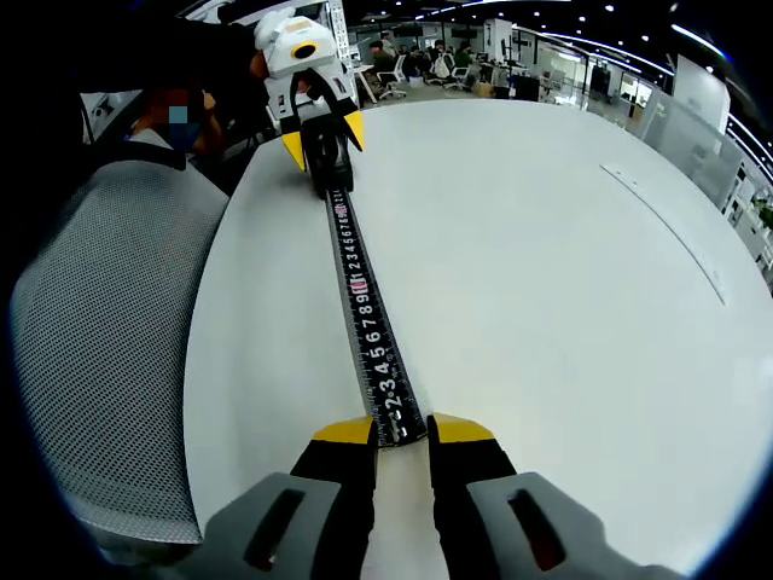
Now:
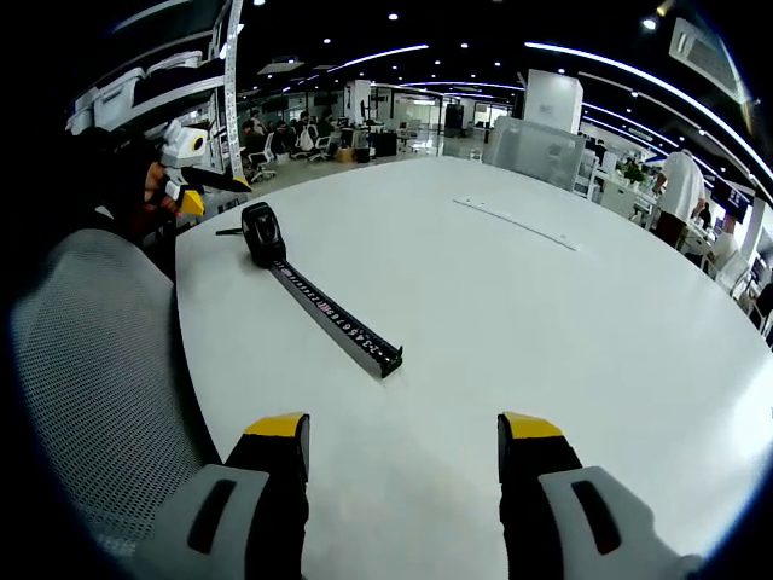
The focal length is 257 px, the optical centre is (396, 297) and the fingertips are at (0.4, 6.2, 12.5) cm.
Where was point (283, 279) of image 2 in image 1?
[332, 220]
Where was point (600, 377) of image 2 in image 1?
out of view
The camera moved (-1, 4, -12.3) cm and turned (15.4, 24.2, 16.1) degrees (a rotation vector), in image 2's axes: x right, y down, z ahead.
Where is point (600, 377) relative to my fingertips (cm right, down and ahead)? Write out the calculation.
In image 1: out of view, so can't triangulate
Depth: about 19.7 cm
Right of the camera: about 21.5 cm
Down from the camera: about 8.5 cm
From the fingertips = (right, down, depth) - fingertips = (21.5, 8.5, 19.7) - (0.4, 6.2, 12.5) = (21.1, 2.3, 7.2) cm
If I closed now, would that point be between the fingertips? no
